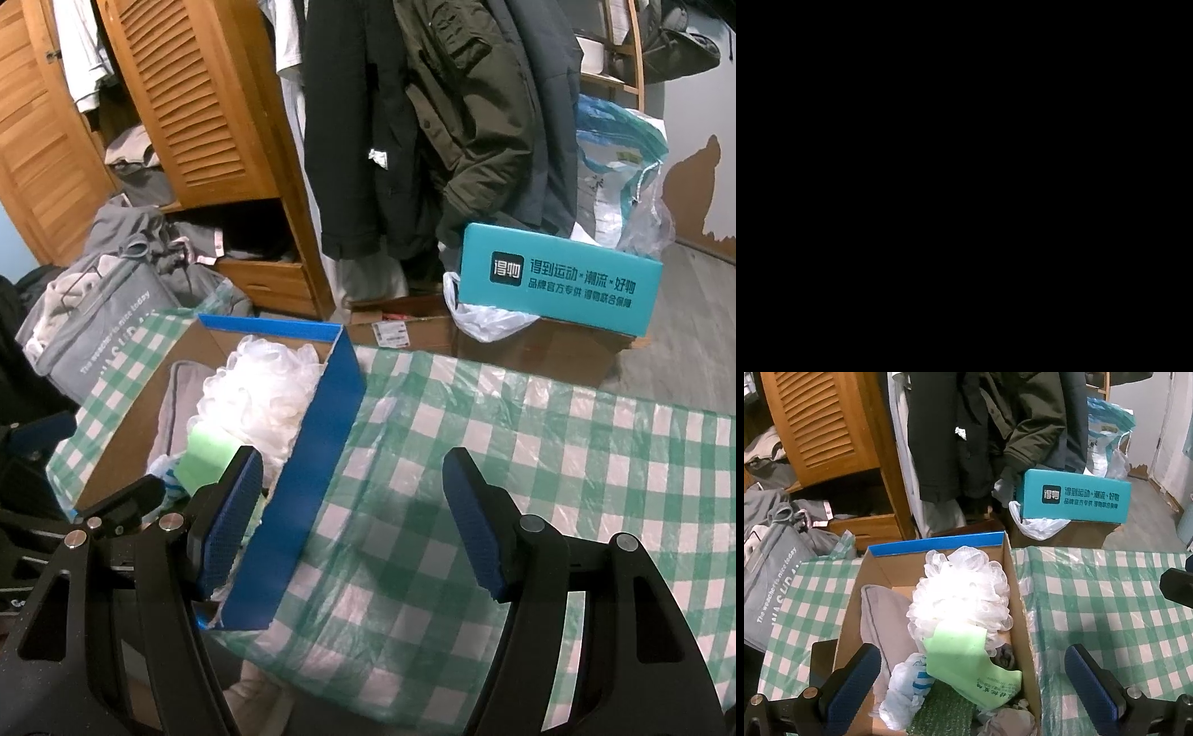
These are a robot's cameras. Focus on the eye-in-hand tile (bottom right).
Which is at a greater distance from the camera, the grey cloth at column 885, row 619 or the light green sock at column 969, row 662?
the grey cloth
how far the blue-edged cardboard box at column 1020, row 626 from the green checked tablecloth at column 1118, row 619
roughly 23.0 cm
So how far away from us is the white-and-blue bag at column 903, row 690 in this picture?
roughly 18.9 cm
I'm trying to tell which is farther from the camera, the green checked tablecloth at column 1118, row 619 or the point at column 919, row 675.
the green checked tablecloth at column 1118, row 619
